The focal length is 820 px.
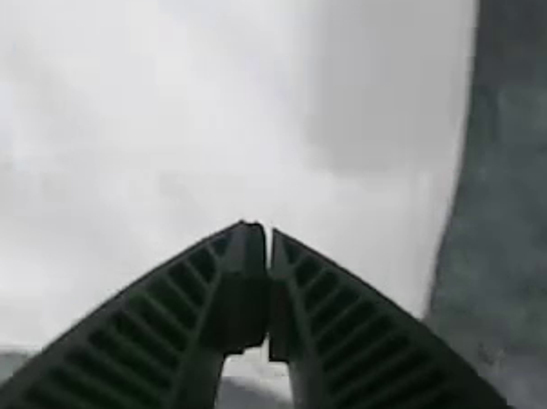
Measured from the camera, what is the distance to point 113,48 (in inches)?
5.67

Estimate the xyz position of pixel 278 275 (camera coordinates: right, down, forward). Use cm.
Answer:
(0.1, 1.0, 12.2)

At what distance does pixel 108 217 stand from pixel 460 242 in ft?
0.232

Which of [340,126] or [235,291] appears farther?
[340,126]

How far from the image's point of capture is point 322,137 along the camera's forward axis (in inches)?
5.89

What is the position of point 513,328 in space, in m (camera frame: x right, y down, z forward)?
(0.050, 0.026, 0.173)

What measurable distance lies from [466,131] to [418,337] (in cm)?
5.1

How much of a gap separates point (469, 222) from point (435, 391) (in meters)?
0.066

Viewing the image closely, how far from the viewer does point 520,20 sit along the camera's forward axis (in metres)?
0.130

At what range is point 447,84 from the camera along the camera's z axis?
0.455 ft

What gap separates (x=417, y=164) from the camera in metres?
0.150

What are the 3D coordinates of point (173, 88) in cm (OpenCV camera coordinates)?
(-1.8, -2.1, 14.7)

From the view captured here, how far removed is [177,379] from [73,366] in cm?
1.2

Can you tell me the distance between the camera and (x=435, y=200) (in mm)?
155

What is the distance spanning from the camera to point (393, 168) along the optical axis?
152mm

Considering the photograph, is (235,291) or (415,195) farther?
(415,195)

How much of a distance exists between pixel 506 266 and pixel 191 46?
0.075 meters

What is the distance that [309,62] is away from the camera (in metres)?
0.140

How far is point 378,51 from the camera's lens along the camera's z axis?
0.449 feet

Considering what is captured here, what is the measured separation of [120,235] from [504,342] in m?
0.084
